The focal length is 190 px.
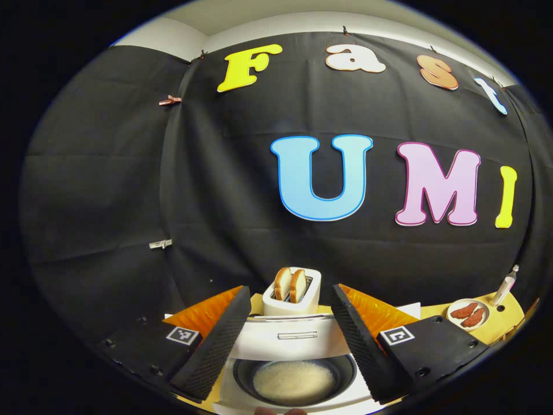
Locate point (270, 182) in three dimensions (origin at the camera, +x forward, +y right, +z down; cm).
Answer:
(57.8, -2.0, -9.0)

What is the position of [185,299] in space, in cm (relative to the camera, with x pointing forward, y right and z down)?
(75.1, -47.6, 52.8)

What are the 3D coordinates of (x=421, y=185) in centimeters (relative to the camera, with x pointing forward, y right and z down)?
(41.9, 42.8, -7.7)

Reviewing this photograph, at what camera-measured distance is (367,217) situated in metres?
0.49

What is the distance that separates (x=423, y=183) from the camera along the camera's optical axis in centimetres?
41.5

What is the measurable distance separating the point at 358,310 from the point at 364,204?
454mm

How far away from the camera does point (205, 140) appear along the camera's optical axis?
63.5cm

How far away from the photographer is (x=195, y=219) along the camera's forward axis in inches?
27.09

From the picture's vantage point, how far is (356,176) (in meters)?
0.49

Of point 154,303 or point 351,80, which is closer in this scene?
point 351,80

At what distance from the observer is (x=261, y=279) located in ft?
2.09

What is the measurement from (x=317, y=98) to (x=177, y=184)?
25.76 inches

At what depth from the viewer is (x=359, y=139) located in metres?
0.47

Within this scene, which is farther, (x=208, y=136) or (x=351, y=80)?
(x=208, y=136)

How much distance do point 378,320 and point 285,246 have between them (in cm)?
51.4

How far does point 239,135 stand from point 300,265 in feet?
1.79

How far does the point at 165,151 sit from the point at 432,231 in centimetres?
107.4

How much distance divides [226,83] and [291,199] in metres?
0.61

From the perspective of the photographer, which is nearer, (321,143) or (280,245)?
(321,143)

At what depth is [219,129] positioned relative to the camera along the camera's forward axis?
0.61 meters

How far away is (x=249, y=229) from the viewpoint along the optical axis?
0.62m
